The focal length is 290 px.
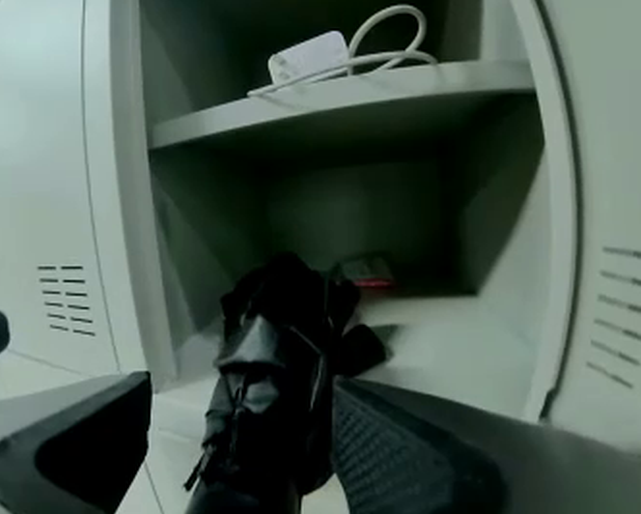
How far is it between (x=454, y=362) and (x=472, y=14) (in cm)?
33.0

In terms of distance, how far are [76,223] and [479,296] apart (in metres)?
0.444

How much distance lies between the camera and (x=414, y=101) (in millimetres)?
184

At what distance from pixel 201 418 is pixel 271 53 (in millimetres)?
602

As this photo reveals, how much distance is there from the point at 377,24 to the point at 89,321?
0.630m

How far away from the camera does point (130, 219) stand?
0.166 m

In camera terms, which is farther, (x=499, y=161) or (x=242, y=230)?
(x=242, y=230)

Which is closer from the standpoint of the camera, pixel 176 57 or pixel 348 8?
pixel 176 57

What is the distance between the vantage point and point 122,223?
16.1cm

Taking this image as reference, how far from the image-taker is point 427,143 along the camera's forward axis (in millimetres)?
458

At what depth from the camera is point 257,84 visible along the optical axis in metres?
0.502

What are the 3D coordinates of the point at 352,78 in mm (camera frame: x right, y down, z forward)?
(26, -117, 177)

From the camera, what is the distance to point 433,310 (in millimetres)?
353

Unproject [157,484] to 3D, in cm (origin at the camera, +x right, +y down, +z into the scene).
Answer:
(-13.0, 21.1, 20.1)

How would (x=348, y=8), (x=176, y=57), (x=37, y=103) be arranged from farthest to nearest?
(x=348, y=8) → (x=176, y=57) → (x=37, y=103)

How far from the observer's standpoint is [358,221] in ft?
1.802

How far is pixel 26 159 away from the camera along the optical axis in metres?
0.158
